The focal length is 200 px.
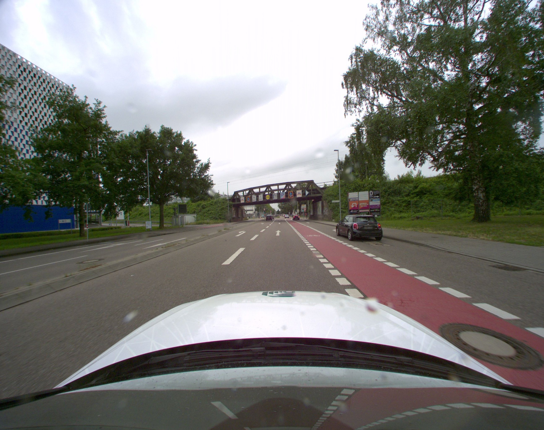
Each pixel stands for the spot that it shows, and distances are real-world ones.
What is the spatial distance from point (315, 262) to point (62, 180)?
80.7 feet

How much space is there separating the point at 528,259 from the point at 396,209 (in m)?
23.9

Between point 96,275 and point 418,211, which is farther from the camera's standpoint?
point 418,211

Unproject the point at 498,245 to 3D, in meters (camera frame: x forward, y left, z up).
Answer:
(7.52, -8.21, -1.16)

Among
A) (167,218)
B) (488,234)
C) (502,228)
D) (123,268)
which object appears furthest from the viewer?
(167,218)

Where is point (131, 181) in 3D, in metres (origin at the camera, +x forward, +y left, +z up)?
(26.30, 18.67, 4.11)

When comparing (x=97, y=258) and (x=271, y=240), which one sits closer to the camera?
(x=97, y=258)

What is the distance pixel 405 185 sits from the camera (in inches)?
1214

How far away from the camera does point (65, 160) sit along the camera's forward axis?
781 inches

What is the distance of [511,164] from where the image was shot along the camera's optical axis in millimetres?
10812

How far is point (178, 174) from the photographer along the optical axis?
2694 cm

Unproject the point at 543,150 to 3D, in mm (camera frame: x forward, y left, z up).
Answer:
(11223, -14744, 3467)

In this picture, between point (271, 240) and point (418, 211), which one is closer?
point (271, 240)

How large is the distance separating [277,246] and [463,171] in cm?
1660

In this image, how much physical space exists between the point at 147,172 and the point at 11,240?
14.6 m

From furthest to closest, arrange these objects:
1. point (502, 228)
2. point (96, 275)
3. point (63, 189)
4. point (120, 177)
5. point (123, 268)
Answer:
point (120, 177) > point (63, 189) > point (502, 228) > point (123, 268) > point (96, 275)

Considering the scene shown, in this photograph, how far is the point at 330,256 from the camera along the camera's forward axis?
706 cm

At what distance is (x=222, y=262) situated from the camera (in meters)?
6.59

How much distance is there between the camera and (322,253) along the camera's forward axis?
7.70 metres

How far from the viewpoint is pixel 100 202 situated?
2491cm

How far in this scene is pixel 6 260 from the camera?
30.9 feet

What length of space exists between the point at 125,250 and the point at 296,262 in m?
9.24

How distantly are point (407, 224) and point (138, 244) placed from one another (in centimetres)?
1998
